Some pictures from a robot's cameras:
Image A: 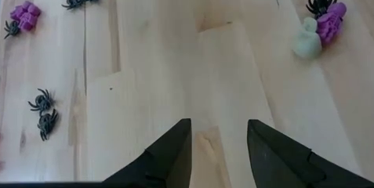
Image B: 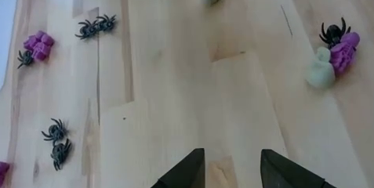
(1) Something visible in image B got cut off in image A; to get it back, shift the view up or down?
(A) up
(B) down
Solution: (A)
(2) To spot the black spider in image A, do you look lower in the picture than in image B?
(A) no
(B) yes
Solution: (A)
